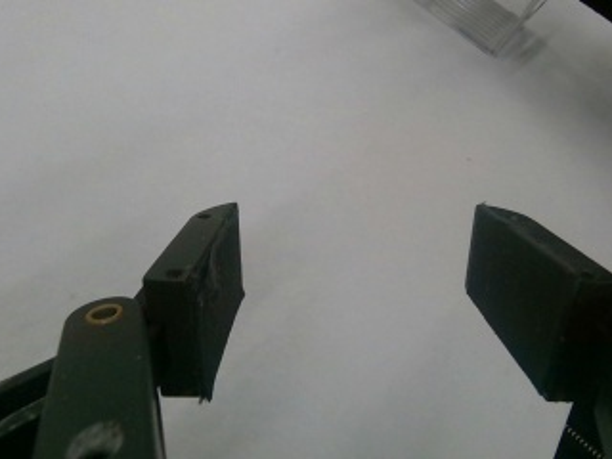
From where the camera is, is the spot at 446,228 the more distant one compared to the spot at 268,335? yes
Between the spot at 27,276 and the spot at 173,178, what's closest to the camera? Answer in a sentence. It looks like the spot at 27,276 is nearer.
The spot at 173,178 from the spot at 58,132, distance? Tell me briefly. About 5.4 cm apart.
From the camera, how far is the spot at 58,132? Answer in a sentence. The camera is 18.6 cm from the spot at 58,132.
